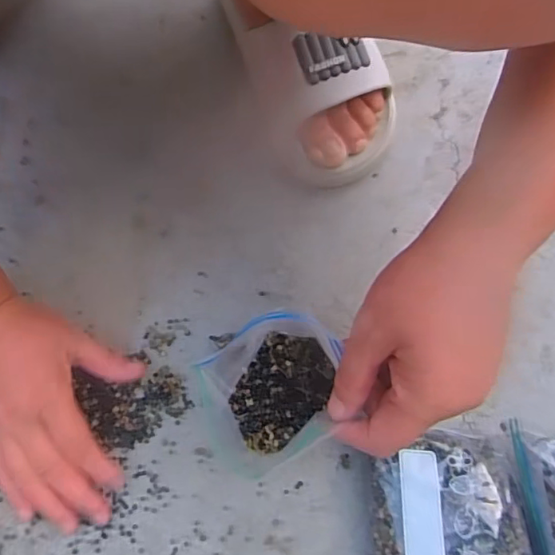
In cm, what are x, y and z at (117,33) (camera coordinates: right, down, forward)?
(-16.8, -25.6, 54.3)

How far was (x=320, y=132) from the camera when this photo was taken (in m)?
0.469

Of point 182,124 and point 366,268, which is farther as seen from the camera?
point 182,124

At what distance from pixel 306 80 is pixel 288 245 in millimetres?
140

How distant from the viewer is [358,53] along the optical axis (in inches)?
18.07

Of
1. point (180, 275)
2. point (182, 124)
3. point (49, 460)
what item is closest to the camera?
point (49, 460)

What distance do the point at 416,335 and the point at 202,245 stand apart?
0.246 meters

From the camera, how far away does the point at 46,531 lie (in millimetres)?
387

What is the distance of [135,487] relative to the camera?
39.9 cm

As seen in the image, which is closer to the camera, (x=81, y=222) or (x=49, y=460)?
(x=49, y=460)

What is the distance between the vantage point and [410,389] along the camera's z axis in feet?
0.891

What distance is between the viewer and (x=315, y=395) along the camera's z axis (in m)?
0.383

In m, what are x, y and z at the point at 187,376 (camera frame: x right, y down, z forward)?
(-0.072, 0.078, 0.424)

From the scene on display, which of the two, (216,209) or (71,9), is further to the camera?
(71,9)

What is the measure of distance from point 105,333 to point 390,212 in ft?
0.865

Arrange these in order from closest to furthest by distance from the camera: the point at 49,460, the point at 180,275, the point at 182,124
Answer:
the point at 49,460 < the point at 180,275 < the point at 182,124

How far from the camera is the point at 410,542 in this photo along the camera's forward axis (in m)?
0.362

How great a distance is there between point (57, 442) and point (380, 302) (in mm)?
242

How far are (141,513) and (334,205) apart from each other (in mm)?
296

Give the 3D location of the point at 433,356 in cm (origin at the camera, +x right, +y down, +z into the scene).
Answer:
(7.3, 3.7, 26.1)

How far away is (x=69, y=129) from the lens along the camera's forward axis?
1.649 feet

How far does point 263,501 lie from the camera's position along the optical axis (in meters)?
0.403

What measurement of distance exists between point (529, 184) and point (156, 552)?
0.344 metres
